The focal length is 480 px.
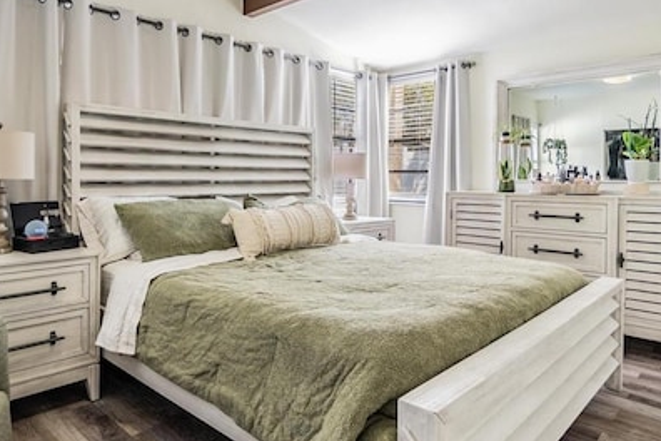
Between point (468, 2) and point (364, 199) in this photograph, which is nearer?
point (468, 2)

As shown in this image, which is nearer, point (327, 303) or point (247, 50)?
point (327, 303)

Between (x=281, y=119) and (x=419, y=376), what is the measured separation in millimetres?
3113

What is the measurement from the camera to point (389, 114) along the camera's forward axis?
5.32 meters

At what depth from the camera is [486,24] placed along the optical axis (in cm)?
409

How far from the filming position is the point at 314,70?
4443mm

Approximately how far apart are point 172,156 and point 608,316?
9.03 feet

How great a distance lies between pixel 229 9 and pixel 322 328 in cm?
311

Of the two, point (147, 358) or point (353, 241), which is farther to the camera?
point (353, 241)

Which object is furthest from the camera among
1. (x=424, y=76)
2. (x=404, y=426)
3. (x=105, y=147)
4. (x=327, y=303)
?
(x=424, y=76)

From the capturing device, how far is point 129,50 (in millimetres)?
3057

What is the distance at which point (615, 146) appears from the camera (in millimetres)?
3940

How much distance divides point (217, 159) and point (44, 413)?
2007 millimetres

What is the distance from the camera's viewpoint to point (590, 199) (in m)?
3.58

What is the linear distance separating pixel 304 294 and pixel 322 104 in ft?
9.73

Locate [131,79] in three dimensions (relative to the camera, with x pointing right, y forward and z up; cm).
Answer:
(-132, 307, 93)

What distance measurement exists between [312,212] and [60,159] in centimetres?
159

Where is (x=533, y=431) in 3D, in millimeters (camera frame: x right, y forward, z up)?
(661, 1689, -696)

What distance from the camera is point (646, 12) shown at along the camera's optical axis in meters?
3.67

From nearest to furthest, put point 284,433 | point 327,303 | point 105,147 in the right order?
1. point 284,433
2. point 327,303
3. point 105,147

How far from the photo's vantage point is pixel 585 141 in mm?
4076

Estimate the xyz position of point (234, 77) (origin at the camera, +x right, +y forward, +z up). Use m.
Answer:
(-0.78, 3.78, 1.14)

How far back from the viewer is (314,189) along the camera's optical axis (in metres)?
4.37
